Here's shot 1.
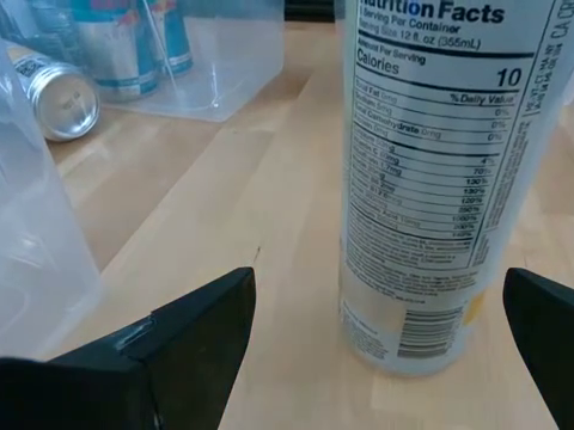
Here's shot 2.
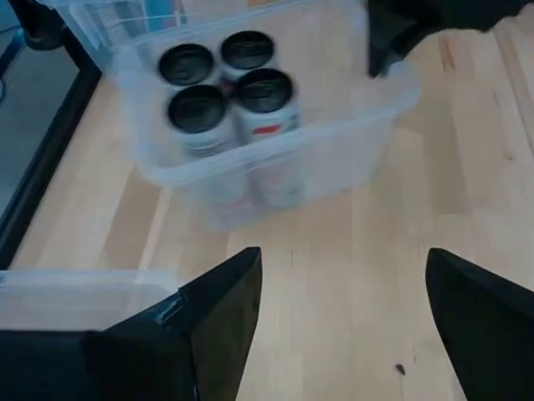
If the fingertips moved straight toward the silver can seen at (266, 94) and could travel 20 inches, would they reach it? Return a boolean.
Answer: true
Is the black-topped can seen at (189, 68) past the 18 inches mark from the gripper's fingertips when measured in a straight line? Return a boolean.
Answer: false
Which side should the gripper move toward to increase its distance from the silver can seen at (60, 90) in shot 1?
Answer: right
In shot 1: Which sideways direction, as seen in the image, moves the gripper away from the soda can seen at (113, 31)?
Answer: right
